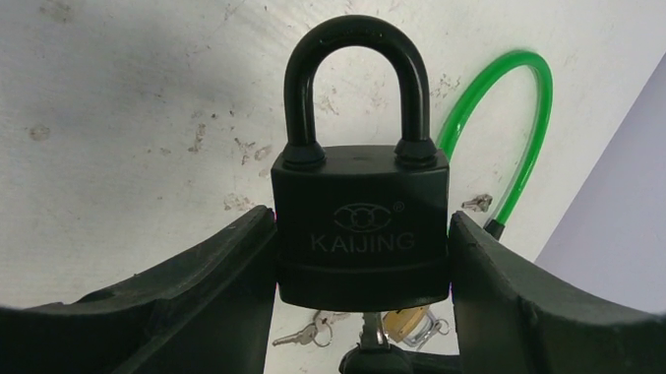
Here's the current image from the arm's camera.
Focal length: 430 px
<question>Okay, and how long is the black padlock? Reply in plain English.</question>
<answer>The longest side of the black padlock is approximately 8.7 cm.</answer>
<question>Planning a pinch grasp: is the black padlock narrower than the 10 cm finger gap?</question>
<answer>yes</answer>
<question>Who is nearer to the camera, the black padlock or the small key @ (302, 338)? Reply in plain English.</question>
<answer>In this photo, of the black padlock and the small key @ (302, 338), the one closer to the camera is the black padlock.</answer>
